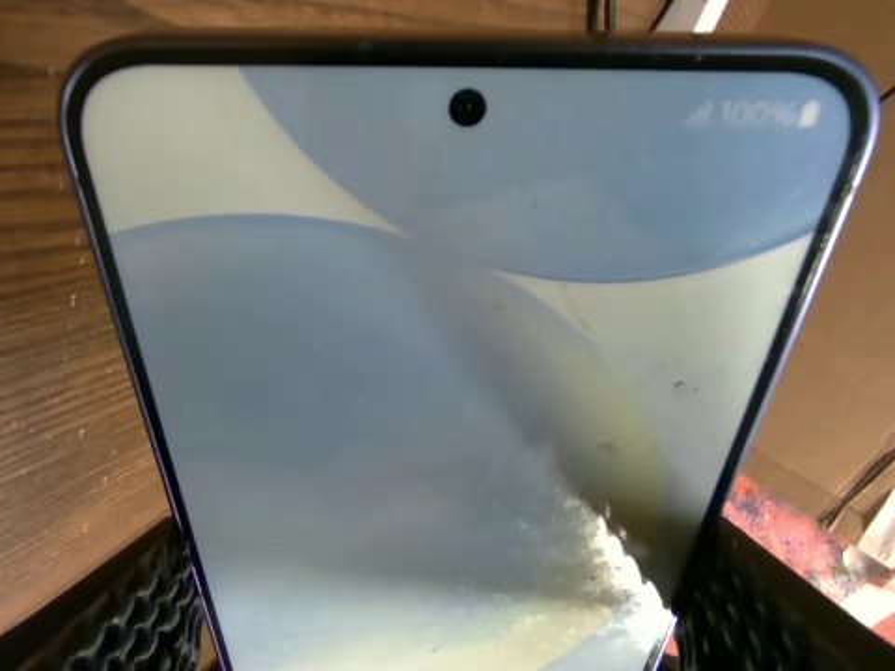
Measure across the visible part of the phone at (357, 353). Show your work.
True size ≈ 7.6 cm
Endpoints: (125, 351), (783, 358)
Size in pixels = √((783 − 125)² + (358 − 351)²) = 658 px
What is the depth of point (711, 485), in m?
0.081
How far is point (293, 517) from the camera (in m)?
0.083
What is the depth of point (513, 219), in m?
0.061
